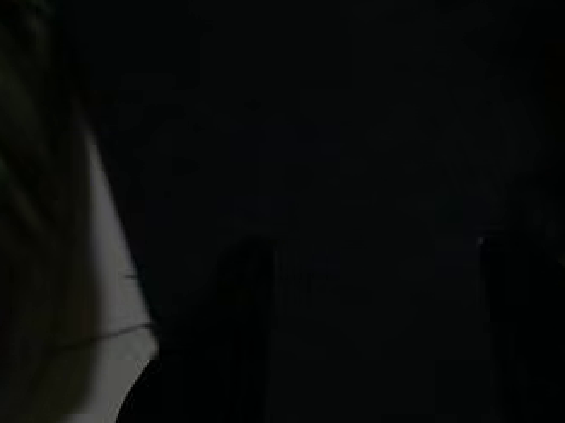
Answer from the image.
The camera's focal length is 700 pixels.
Is the distance from the camera to pixel (96, 248) greater than the distance to pixel (518, 224)?
yep
What's the range from the camera to pixel (379, 224), in m?
0.664 meters
What is the distance between pixel (379, 224) and pixel (518, 224), measured point to point, in m?
0.127 meters
distance pixel (128, 323) and pixel (17, 19)
In m, please.
0.333 meters
